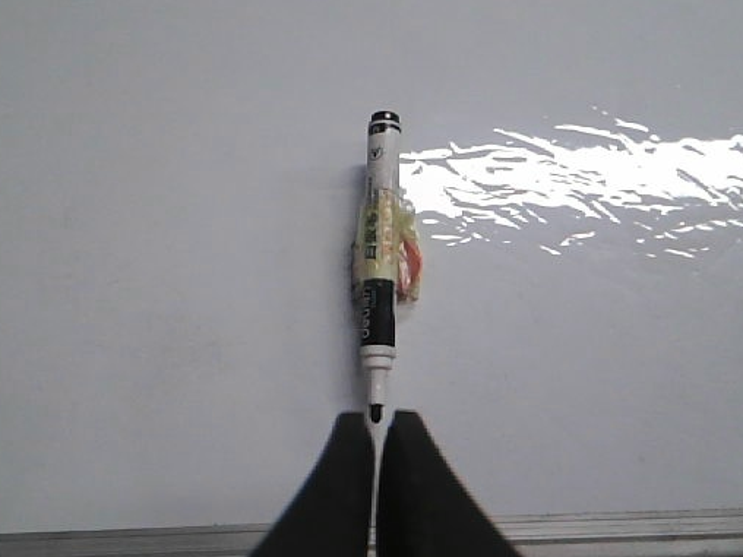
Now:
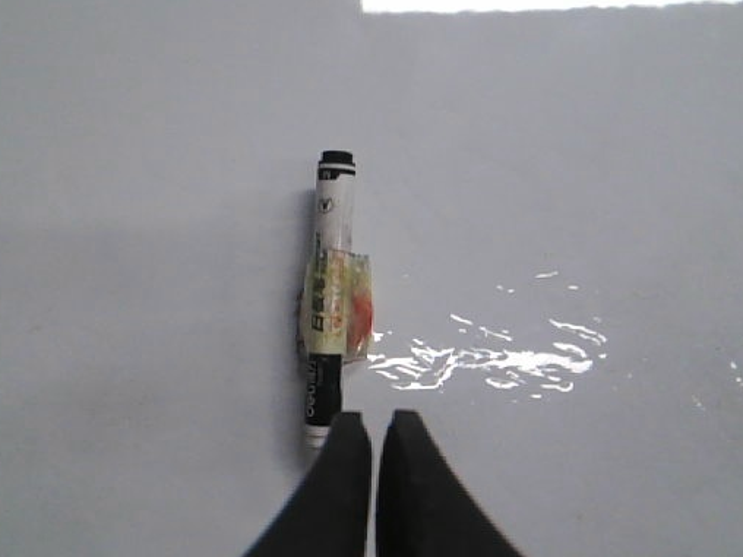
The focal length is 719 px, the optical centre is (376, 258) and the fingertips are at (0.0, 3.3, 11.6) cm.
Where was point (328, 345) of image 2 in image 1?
[381, 271]
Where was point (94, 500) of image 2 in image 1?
[156, 440]
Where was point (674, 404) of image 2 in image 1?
[728, 346]
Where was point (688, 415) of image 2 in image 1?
[742, 357]
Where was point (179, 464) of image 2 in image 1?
[238, 403]
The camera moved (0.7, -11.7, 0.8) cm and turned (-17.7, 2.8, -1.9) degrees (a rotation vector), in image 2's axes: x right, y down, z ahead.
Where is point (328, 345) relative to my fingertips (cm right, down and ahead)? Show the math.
Match in image 1: (381, 271)
Lens distortion: small
With the camera's turn undone = (381, 271) rotated by (17.7, -2.8, 1.9) degrees = (348, 42)
Parallax in y = 42 - 345 = -303 px
Pixels from centre = 42 - 258 = -216 px
Depth = (focal length × move down - pixels from centre × move ahead) / parallax = (719 × (-11.7) - (-216) × 0.8) / (-303) = (-8412.3 - (-172.8)) / (-303) = -8239.5 / (-303) = 27.2 cm
Right of the camera = (x - centre x) × depth / focal length = (328 - 376) × 27.2 / 719 = -1.8 cm
Down from the camera = (y - centre y) × depth / focal length = (345 - 258) × 27.2 / 719 = 3.3 cm
From the fingertips = (right, down, depth) - fingertips = (-1.8, 3.3, 27.2) - (0.0, 3.3, 11.6) = (-1.8, 0.0, 15.6) cm
Between the fingers? no
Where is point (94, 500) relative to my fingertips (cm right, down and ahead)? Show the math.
Match in image 1: (156, 440)
Lens distortion: small
With the camera's turn undone = (156, 440) rotated by (17.7, -2.8, 1.9) degrees = (121, 207)
Parallax in y = 207 - 500 = -293 px
Pixels from centre = 207 - 258 = -51 px
Depth = (focal length × move down - pixels from centre × move ahead) / parallax = (719 × (-11.7) - (-51) × 0.8) / (-293) = (-8412.3 - (-40.8)) / (-293) = -8371.5 / (-293) = 28.6 cm
Right of the camera ≈ -11.1 cm
Down from the camera ≈ 9.5 cm
From the fingertips = (right, down, depth) - fingertips = (-11.1, 9.5, 28.6) - (0.0, 3.3, 11.6) = (-11.1, 6.2, 17.0) cm
Between the fingers? no
